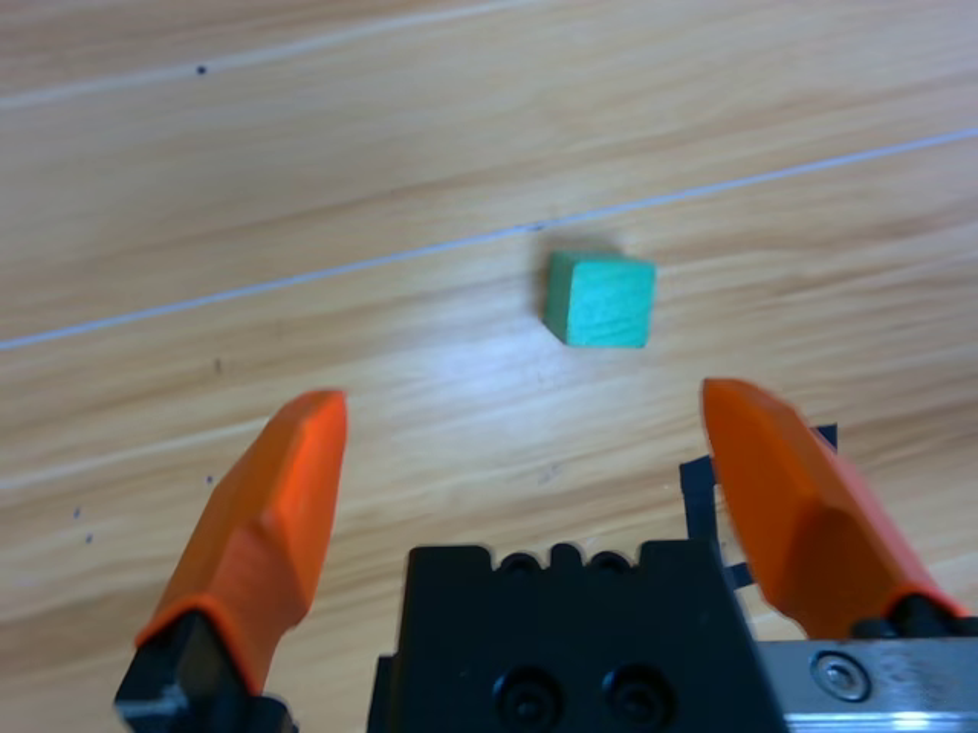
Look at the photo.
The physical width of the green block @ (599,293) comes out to 2.0 inches.
